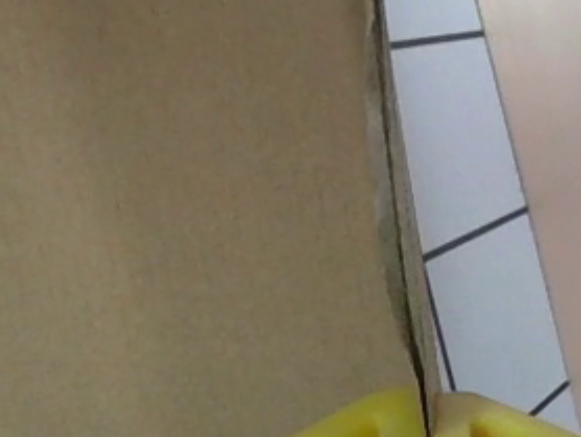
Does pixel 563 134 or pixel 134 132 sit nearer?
pixel 134 132

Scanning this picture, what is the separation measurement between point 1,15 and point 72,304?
65 millimetres

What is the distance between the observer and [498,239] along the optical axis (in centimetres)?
42.4

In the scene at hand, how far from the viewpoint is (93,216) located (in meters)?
0.186

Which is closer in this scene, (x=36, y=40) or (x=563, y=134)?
(x=36, y=40)

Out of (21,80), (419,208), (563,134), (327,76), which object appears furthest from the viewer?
(563,134)

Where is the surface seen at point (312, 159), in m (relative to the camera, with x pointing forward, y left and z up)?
(0.168, -0.005, 0.012)

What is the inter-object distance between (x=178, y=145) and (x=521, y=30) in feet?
0.970

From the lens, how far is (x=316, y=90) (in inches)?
6.55

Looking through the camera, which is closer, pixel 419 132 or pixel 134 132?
pixel 134 132

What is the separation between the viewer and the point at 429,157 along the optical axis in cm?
39.3

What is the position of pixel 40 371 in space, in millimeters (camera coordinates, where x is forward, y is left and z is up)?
(197, 55, -33)

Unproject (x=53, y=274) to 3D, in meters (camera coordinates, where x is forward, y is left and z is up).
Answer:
(0.192, 0.051, -0.012)

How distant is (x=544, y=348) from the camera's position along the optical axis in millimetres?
441

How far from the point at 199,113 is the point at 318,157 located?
2.7 centimetres

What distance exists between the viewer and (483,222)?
1.369 feet

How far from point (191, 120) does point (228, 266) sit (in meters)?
0.031

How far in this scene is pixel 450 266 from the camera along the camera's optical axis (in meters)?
0.396

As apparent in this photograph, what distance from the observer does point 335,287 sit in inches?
6.65

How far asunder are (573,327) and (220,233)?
0.320m

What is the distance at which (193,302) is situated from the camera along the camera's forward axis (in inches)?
7.12

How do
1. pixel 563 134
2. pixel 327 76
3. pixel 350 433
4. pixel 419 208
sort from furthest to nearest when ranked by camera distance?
1. pixel 563 134
2. pixel 419 208
3. pixel 327 76
4. pixel 350 433

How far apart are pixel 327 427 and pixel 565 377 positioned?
403 mm
